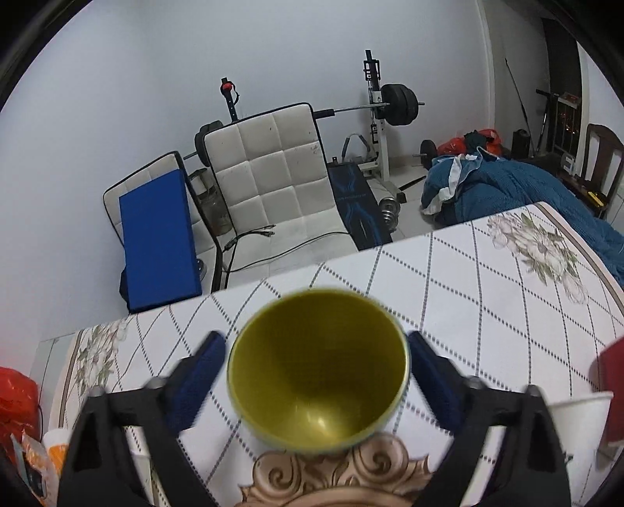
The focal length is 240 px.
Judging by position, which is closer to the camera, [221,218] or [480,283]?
[480,283]

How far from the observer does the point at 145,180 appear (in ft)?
2.199

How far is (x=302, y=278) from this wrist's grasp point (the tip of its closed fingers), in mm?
124

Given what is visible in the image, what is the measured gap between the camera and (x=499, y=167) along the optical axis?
3.092 feet

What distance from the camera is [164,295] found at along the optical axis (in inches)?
25.05

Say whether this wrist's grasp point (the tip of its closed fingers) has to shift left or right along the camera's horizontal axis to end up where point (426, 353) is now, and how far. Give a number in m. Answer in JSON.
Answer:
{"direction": "right", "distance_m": 0.046}

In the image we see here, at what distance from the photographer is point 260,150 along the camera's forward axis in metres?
0.728

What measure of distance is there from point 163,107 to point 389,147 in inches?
72.64

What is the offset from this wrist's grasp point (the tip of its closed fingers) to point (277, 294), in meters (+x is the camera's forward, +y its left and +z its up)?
(0.113, 0.036, 0.004)

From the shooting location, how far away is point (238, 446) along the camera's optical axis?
0.139m

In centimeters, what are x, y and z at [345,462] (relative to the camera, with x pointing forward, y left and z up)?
(12.2, -2.2, -13.6)

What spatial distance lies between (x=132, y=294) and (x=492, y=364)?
90.5 centimetres

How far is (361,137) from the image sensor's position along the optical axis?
167.6 centimetres

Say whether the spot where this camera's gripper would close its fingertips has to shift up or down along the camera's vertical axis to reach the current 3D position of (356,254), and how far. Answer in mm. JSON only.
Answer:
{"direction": "up", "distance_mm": 45}

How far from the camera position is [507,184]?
0.882 metres

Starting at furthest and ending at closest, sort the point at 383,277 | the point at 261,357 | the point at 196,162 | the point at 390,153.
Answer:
the point at 390,153, the point at 196,162, the point at 383,277, the point at 261,357

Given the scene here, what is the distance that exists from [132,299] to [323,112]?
4.678 feet

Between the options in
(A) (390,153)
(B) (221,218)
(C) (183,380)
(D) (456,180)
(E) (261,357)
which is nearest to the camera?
(C) (183,380)

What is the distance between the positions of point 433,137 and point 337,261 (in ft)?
7.256

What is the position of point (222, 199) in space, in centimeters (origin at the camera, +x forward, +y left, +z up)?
(80.7, 33.2, 23.6)

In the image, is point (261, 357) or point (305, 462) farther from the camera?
point (305, 462)

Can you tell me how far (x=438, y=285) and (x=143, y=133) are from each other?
4.981 feet

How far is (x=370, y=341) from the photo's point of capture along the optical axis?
0.335 feet

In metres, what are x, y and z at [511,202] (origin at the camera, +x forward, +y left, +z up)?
(0.829, -0.950, 0.292)

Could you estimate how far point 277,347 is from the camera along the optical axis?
10.8 cm

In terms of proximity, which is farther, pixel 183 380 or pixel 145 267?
pixel 145 267

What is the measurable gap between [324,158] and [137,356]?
78.0cm
